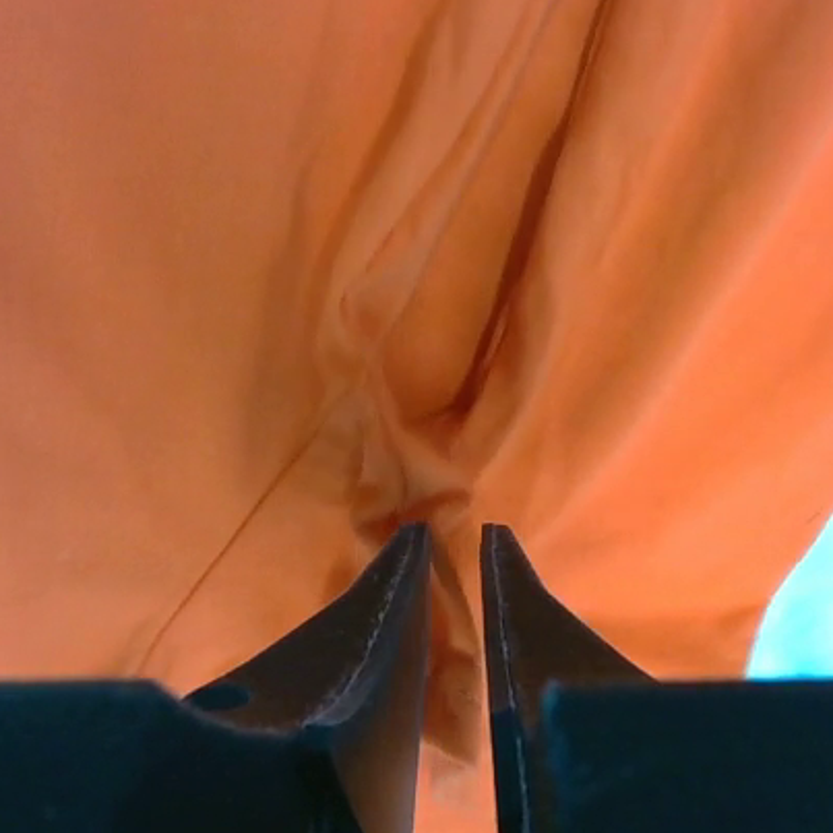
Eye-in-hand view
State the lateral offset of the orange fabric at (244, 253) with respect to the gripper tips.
Left: 0.034 meters.
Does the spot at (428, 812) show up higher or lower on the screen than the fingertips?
Lower.
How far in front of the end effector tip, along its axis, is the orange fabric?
0.030 meters.
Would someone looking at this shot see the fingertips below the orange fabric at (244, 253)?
Yes.
